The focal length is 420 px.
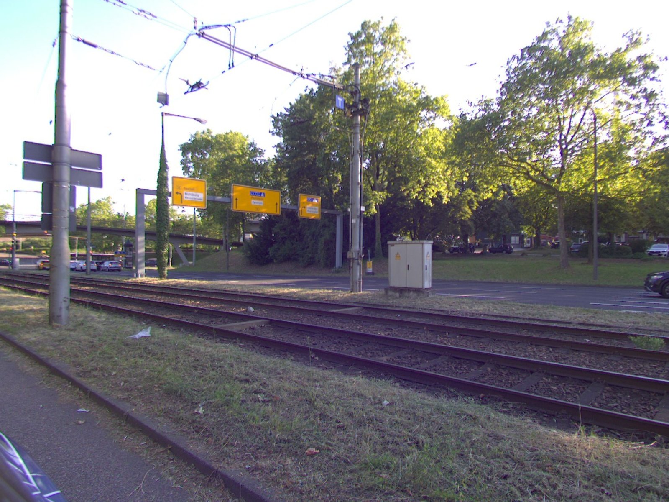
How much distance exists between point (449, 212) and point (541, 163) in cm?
1660

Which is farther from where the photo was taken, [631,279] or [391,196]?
[391,196]

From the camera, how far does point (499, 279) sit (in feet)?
93.1

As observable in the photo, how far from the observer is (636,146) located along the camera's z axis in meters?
27.1

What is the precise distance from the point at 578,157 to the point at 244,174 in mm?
34172

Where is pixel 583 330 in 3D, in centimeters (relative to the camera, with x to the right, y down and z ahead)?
(491, 152, 805)

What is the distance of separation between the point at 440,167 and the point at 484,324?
24.4 metres

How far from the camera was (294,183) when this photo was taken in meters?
46.7

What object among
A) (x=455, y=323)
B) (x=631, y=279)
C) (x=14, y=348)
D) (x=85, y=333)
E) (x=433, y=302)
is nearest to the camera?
(x=14, y=348)

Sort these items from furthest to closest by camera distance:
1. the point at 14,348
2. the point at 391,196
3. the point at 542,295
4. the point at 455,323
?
the point at 391,196 → the point at 542,295 → the point at 455,323 → the point at 14,348

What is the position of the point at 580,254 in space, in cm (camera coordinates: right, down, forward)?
(2714, 40, 4499)

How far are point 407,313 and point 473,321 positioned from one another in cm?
186

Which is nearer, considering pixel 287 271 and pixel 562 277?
pixel 562 277

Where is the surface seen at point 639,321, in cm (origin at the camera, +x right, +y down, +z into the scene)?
(637, 143, 851)

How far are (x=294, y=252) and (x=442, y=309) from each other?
36640mm

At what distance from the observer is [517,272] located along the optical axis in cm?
2970

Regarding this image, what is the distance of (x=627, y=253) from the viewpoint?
42179 millimetres

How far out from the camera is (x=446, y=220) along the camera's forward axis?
43757 millimetres

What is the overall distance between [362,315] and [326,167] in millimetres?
31515

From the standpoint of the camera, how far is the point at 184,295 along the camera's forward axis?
17966 mm

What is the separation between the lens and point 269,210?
34311 millimetres

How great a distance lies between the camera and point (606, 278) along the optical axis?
24.8m

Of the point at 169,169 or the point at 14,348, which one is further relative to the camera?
the point at 169,169
